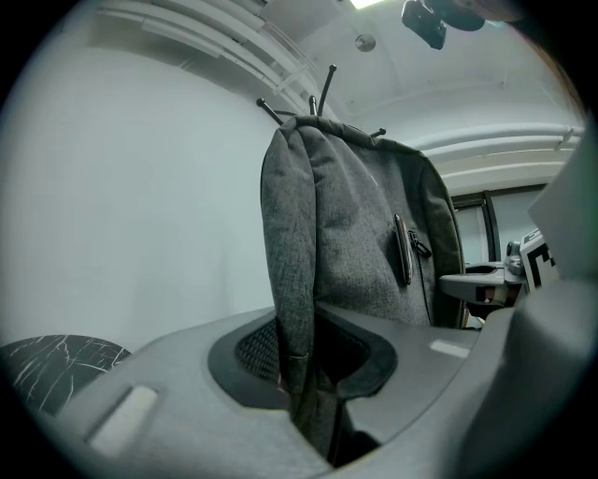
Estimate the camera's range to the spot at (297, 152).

The depth of the spot at (297, 152) is 12.4 cm.

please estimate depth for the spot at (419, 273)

From the lens, the spot at (419, 273) is about 14.6 cm away.

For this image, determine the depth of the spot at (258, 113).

The camera sees the spot at (258, 113) at a depth of 112.1 cm.

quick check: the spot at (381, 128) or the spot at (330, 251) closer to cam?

Between the spot at (330, 251) and the spot at (381, 128), the nearer to the camera turns out to be the spot at (330, 251).

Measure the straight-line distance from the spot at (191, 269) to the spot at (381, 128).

A string stretched from the spot at (191, 269) to the spot at (381, 128) would measure 99.8 cm.

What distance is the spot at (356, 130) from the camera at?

The z-distance from the camera to the spot at (356, 130) is 16.6 cm.

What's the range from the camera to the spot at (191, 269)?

As far as I can tell, the spot at (191, 269) is 63.4 cm from the camera.

